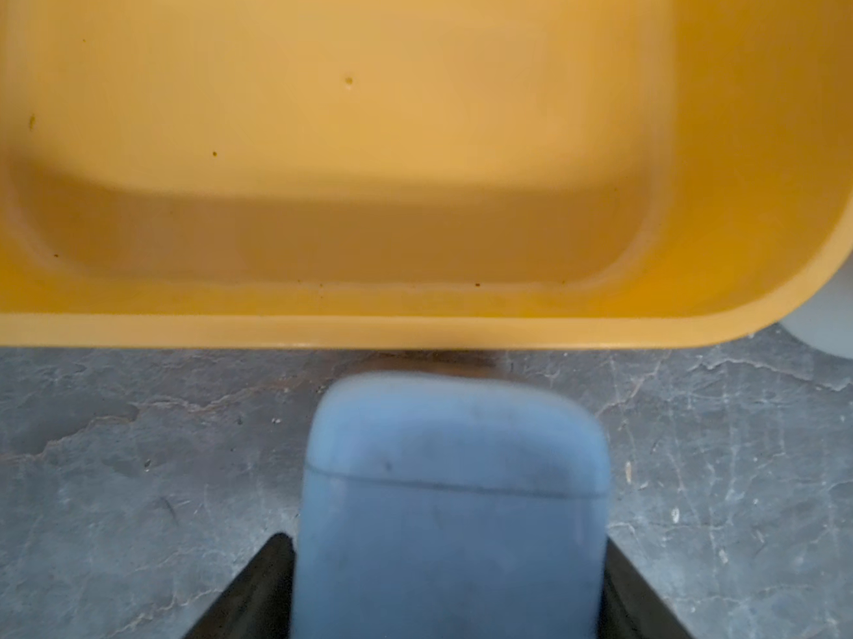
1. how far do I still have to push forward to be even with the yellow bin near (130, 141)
8.7 centimetres.
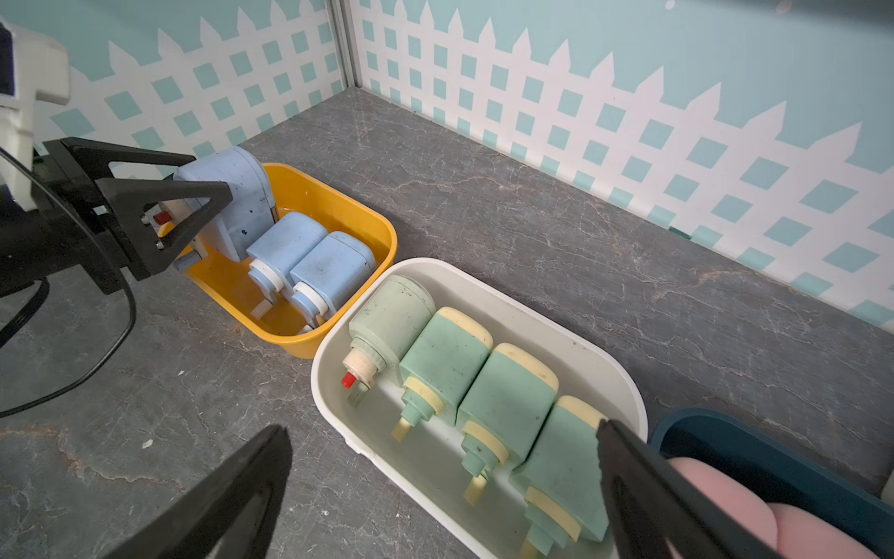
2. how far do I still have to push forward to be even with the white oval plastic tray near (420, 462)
10.7 centimetres.
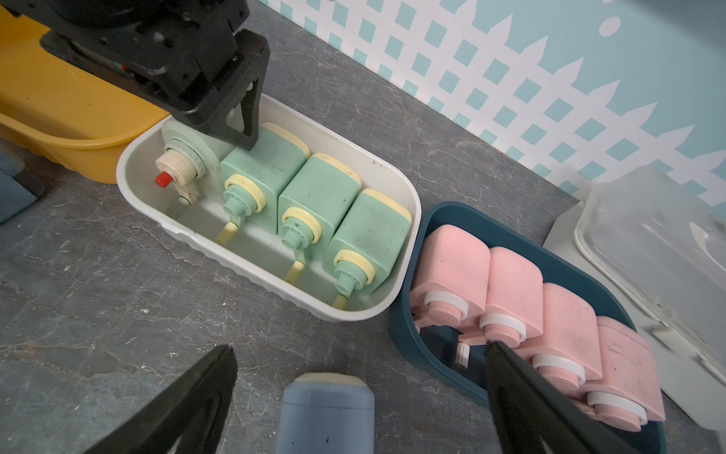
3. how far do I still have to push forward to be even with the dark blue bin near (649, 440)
4.4 centimetres.
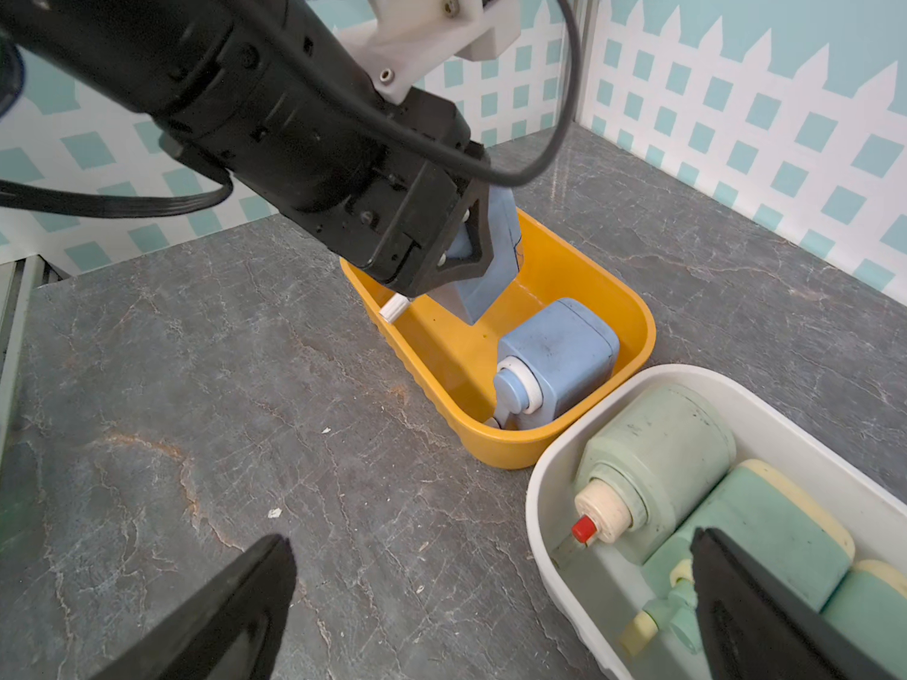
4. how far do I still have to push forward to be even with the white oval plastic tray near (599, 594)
8.4 centimetres.
